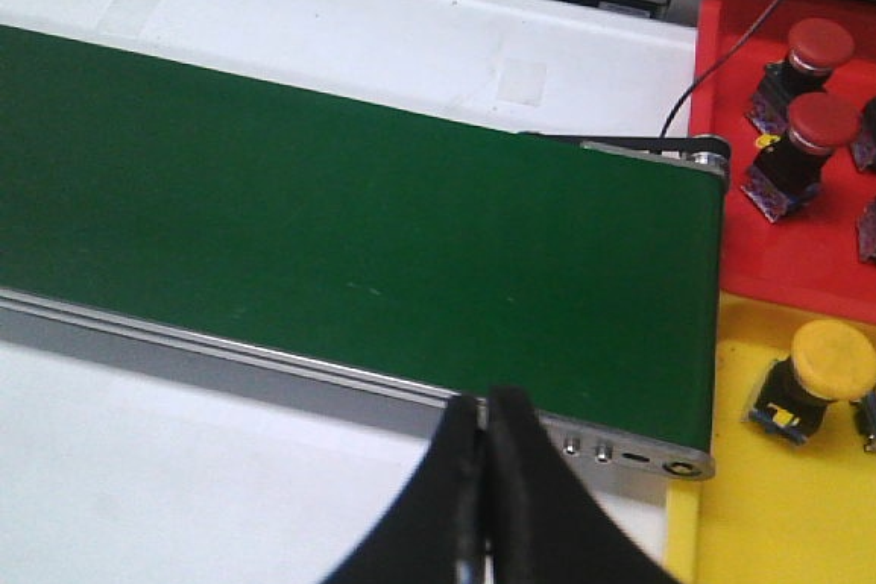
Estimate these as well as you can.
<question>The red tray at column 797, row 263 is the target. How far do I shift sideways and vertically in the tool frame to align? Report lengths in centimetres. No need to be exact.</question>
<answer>18 cm right, 9 cm down</answer>
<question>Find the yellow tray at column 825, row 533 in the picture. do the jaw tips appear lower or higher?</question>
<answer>higher</answer>
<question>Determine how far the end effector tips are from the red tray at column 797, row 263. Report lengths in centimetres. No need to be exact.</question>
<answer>~38 cm</answer>
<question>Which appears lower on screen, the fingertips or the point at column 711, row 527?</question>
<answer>the point at column 711, row 527</answer>
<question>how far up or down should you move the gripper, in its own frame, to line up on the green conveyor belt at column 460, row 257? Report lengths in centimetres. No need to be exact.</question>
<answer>6 cm down</answer>
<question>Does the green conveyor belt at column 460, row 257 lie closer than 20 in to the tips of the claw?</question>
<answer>yes</answer>
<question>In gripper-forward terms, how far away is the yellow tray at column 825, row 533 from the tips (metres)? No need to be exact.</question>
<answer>~0.19 m</answer>
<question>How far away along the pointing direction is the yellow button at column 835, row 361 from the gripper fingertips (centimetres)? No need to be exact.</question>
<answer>~19 cm</answer>
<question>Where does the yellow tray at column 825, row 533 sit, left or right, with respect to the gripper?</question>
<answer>right</answer>
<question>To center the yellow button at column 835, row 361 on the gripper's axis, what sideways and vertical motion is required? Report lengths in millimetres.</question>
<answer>150 mm right, 91 mm down</answer>
